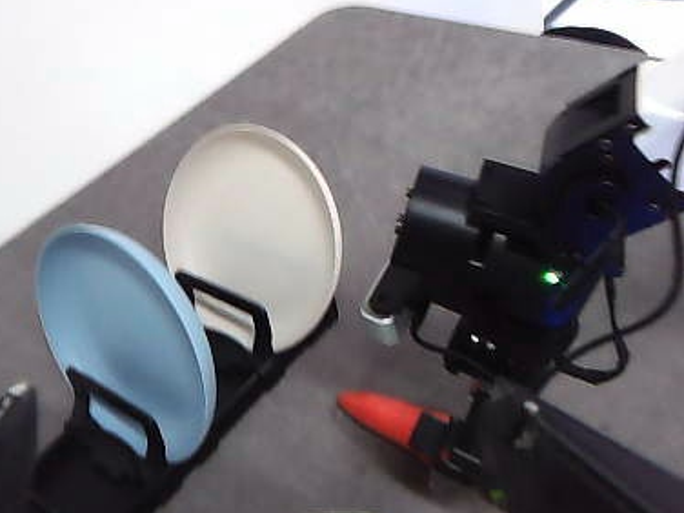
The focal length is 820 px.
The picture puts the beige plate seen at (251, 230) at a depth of 29.2 inches.
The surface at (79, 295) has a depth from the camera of 26.4 inches.
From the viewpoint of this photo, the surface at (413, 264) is 19.3 inches away.
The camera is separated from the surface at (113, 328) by 26.3 inches.
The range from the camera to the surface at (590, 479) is 4.0 inches.
